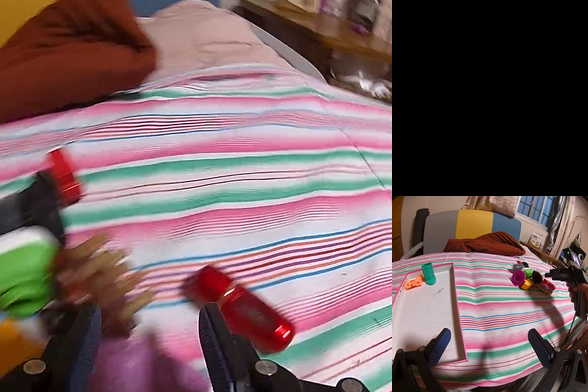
Operator: Which is closer: the red cylinder at (x=246, y=314), the spot at pixel (x=272, y=278)? Reply in plain English.
Robot: It looks like the red cylinder at (x=246, y=314) is nearer.
Operator: Which is closer: the spot at pixel (x=169, y=379), the spot at pixel (x=364, y=104)? Reply in plain English.
Robot: It looks like the spot at pixel (x=169, y=379) is nearer.
Operator: Which is closer: the spot at pixel (x=263, y=295), the spot at pixel (x=253, y=179)? Reply in plain English.
Robot: It looks like the spot at pixel (x=263, y=295) is nearer.
Operator: Which is closer: the spot at pixel (x=320, y=264), the spot at pixel (x=90, y=258)? Reply in plain English.
Robot: It looks like the spot at pixel (x=90, y=258) is nearer.
Operator: Report the point-to-point distance between the spot at pixel (x=272, y=278) and the red cylinder at (x=246, y=314). Reply in plain English.
Robot: About 0.047 meters apart.
